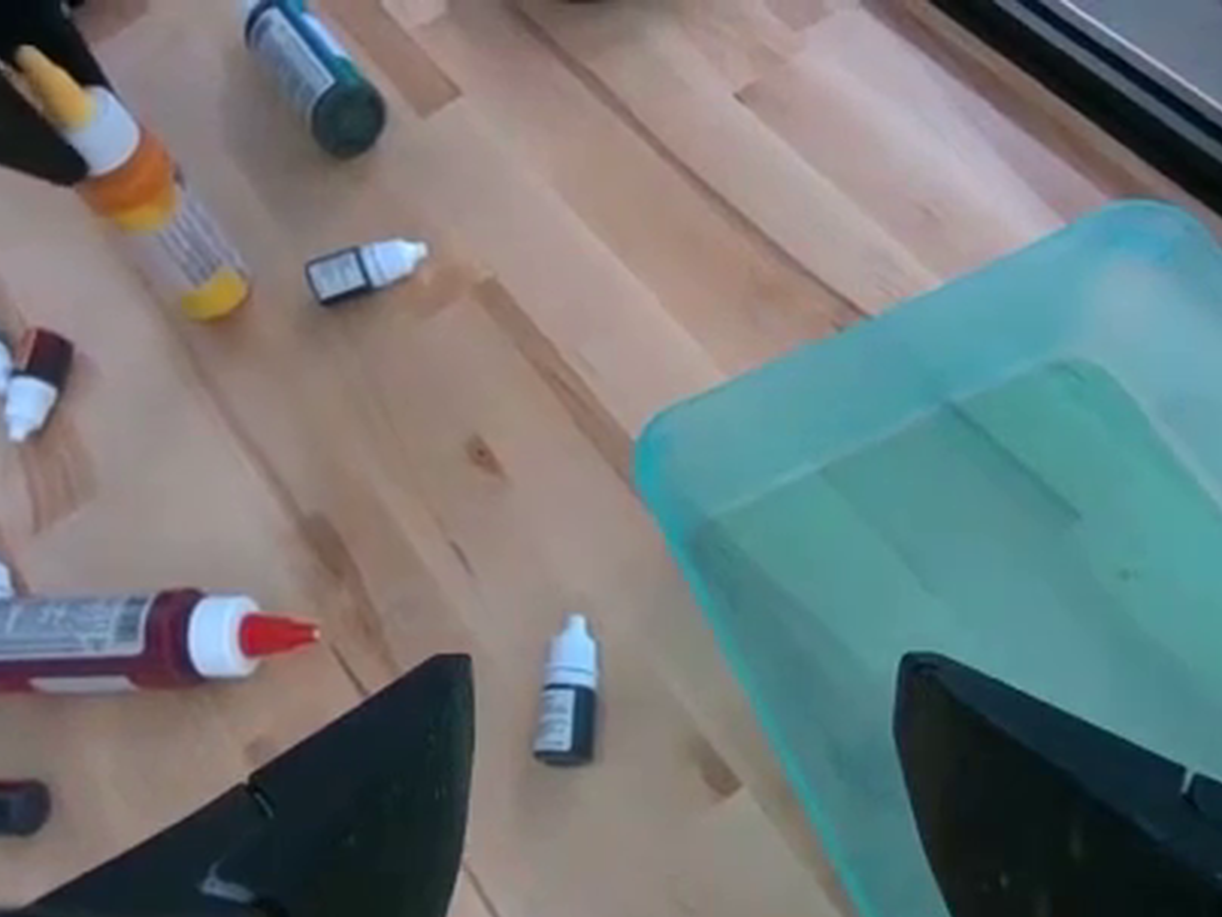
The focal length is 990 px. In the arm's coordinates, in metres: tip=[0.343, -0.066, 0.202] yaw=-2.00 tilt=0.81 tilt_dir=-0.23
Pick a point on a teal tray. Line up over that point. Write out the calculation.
Teal tray: at (1102, 546)
Going straight down, the gripper lands at: (787, 891)
Offset right in the picture ≈ 0.111 m
Offset up in the picture ≈ 0.108 m
Picture right, in the arm's axes = (cos(yaw), sin(yaw)) = (cos(-2.00), sin(-2.00)) = (-0.416, -0.909)
Picture up, in the arm's axes = (-sin(yaw), cos(yaw)) = (0.909, -0.416)
Move = offset right · picture right + offset up · picture up = 0.111 · (-0.416, -0.909) + 0.108 · (0.909, -0.416) = (0.052, -0.146) m
Goal = tip + move = (0.343, -0.066) + (0.052, -0.146) = (0.395, -0.212) m
Distance to move = √(0.052² + (-0.146)²) = 0.155 m
Lined up before moving (within 0.02 m)? 0.155 ≥ 0.02, so no
